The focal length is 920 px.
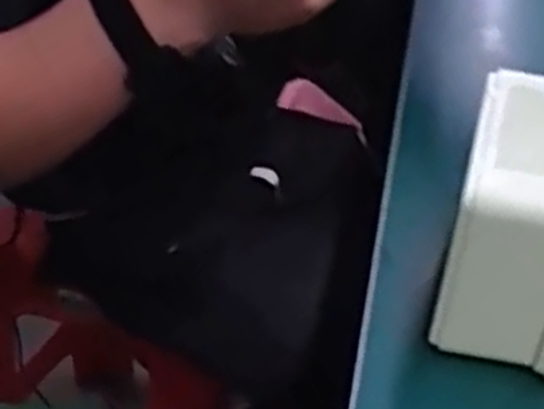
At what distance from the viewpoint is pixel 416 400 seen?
480 millimetres

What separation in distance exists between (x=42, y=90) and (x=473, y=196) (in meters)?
0.261

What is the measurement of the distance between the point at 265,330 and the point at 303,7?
360 millimetres

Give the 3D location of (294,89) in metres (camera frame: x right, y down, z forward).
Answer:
(0.019, -0.109, 0.913)

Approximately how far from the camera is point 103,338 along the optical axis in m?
1.356

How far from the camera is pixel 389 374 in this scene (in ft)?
1.616

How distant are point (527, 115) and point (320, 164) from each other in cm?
42.2

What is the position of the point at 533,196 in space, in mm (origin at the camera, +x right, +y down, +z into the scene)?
(122, -2, 455)

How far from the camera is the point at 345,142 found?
3.123 feet

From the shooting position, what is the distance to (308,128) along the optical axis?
0.938 metres

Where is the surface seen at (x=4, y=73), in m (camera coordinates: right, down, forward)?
(-0.159, -0.078, 0.541)

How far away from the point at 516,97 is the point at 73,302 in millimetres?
589

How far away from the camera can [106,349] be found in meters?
1.370

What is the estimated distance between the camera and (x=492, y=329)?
491 mm

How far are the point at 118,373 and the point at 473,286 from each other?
3.336 feet

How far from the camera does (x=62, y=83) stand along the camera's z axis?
1.808 feet

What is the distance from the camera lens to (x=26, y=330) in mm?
1210

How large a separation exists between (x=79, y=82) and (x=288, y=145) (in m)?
0.396
